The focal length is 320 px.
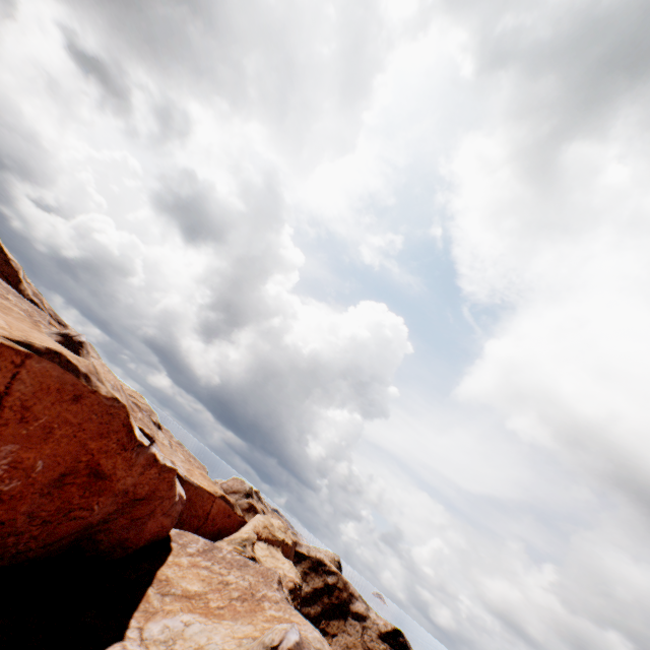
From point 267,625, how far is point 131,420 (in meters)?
14.3

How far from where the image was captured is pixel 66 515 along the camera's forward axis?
50.1ft

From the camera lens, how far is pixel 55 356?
1138 centimetres

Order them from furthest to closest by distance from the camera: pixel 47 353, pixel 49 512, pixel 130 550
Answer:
pixel 130 550 > pixel 49 512 > pixel 47 353

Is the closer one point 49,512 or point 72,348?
point 49,512

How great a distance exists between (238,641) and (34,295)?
55.3 metres

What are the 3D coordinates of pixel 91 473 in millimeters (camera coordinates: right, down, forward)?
(-10551, 6735, 14711)

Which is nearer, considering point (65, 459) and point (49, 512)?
point (65, 459)

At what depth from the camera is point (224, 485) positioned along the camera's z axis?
55.8 meters

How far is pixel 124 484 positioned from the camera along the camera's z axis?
55.9ft

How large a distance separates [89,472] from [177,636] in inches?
372

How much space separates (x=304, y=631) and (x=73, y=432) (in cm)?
1700

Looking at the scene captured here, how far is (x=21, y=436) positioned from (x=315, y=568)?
46.1 m

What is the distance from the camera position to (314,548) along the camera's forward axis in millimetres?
50781

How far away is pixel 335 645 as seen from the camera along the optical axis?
38156mm

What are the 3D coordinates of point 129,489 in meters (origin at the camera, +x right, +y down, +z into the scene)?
(-10.70, 8.97, 17.78)

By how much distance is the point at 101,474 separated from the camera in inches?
597

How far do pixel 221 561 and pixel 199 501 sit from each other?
1264 cm

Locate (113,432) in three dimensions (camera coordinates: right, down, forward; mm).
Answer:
(-9432, 4773, 14477)

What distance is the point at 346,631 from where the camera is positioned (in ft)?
129

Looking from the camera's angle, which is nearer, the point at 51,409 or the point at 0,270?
the point at 51,409

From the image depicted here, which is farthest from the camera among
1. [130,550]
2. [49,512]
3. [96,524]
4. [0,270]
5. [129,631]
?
[0,270]

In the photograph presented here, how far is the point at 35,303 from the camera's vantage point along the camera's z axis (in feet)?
159
